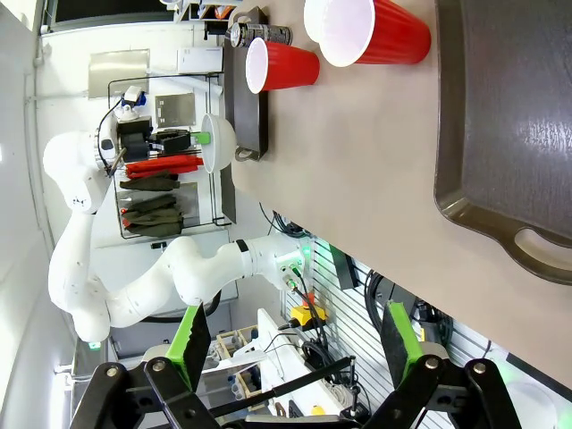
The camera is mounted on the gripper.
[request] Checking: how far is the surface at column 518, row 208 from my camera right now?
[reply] 26.0 centimeters
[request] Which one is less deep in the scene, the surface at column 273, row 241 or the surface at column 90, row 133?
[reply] the surface at column 90, row 133
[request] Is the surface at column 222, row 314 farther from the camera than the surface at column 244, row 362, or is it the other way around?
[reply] the surface at column 222, row 314
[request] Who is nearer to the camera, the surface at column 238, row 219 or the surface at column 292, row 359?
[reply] the surface at column 292, row 359
